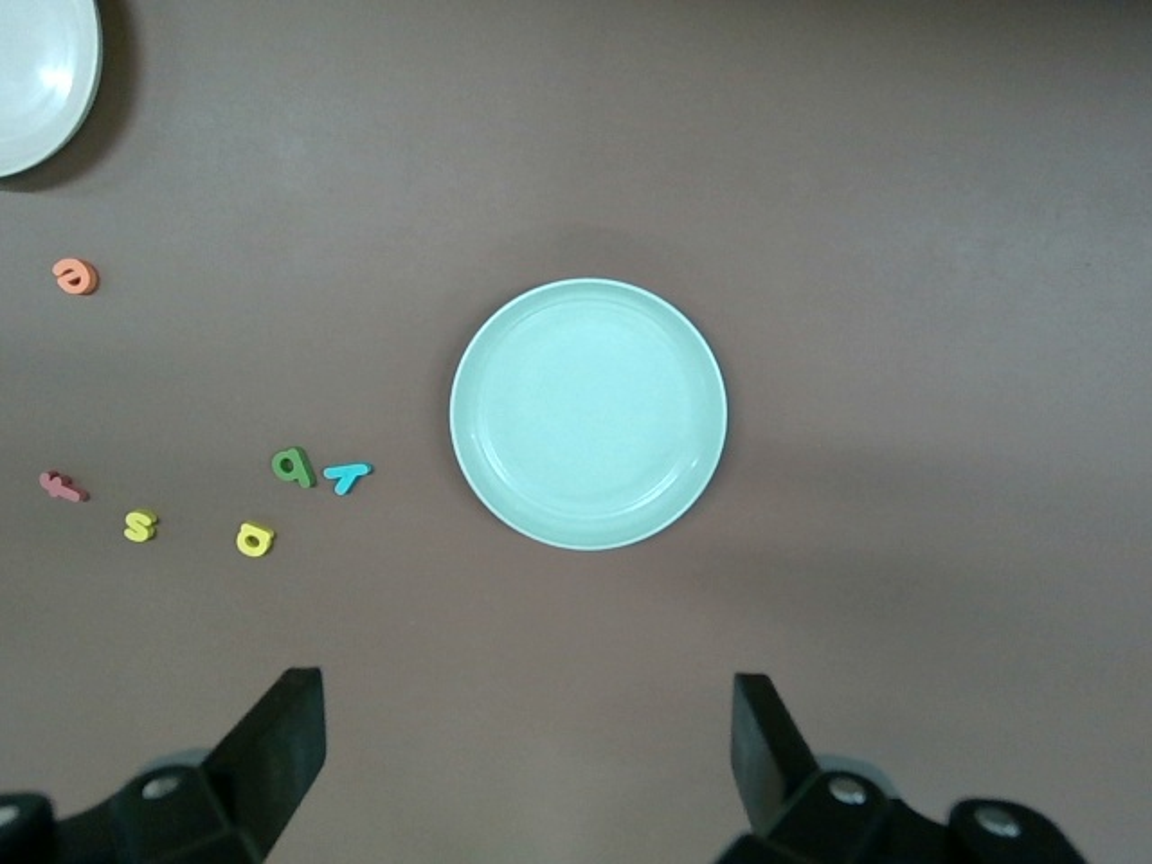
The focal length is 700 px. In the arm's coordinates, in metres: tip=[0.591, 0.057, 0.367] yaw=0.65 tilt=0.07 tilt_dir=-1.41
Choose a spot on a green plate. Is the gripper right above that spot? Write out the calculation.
Green plate: at (589, 413)
Where the gripper would land: (578, 427)
Offset right in the picture ≈ 0.009 m
Offset up in the picture ≈ 0.011 m
Picture right, in the arm's axes = (cos(yaw), sin(yaw)) = (cos(0.65), sin(0.65)) = (0.796, 0.605)
Picture up, in the arm's axes = (-sin(yaw), cos(yaw)) = (-0.605, 0.796)
Move = offset right × picture right + offset up × picture up = 0.009 × (0.796, 0.605) + 0.011 × (-0.605, 0.796) = (0.001, 0.014) m
New position = tip + move = (0.591, 0.057) + (0.001, 0.014) = (0.592, 0.071) m
Length of the move = √(0.001² + 0.014²) = 0.014 m
Lined up (within 0.02 m)? 0.014 < 0.02, so yes
